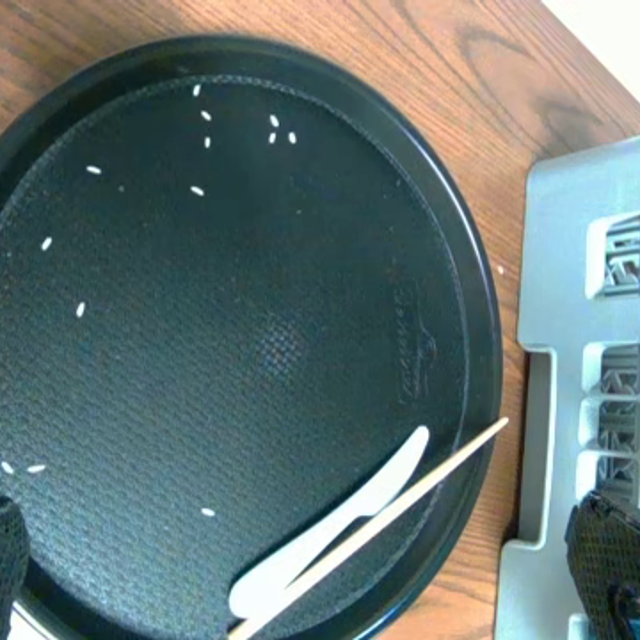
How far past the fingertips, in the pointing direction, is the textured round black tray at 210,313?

About 8.6 in, forward only.

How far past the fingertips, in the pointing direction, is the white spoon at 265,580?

About 6.1 in, forward only.

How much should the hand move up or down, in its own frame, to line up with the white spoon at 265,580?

The TCP, moving up or down in the gripper's frame to center on the white spoon at 265,580, needs to go 7.9 in down.

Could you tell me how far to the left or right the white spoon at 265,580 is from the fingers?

Roughly 0.7 in left for the white spoon at 265,580.

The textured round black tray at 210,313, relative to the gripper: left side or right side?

That's left.

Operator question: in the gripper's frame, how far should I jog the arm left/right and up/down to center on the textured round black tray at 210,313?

Aligning the claw with the textured round black tray at 210,313 in the gripper's own frame takes 1.9 in left and 2.6 in down.

